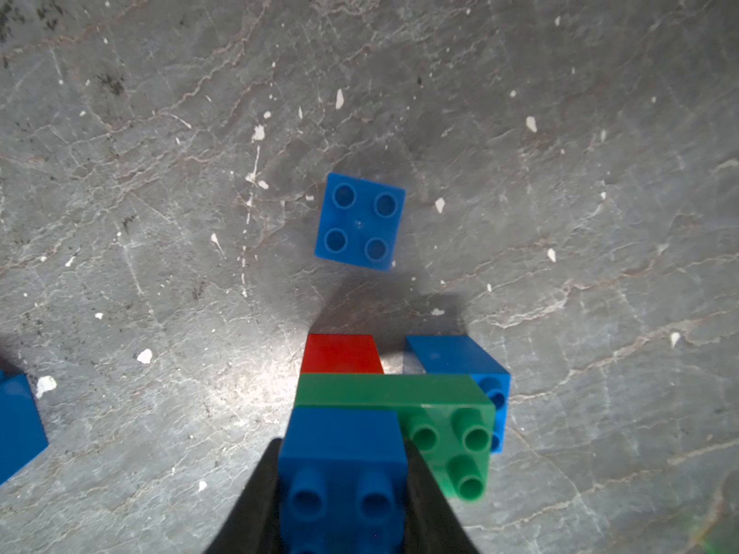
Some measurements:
[request] What's the z-distance of the spot at (359, 95) from the camera?
1: 127 millimetres
2: 430 millimetres
3: 234 millimetres
[reply] 1
[request] How far is the spot at (115, 29) from where the picture was taken?
1: 11 millimetres
2: 24 millimetres
3: 51 millimetres
4: 111 millimetres
[reply] 4
[request] Tell me the distance between the spot at (359, 95) and the spot at (150, 399).
1: 157 millimetres
2: 262 millimetres
3: 94 millimetres
[reply] 1
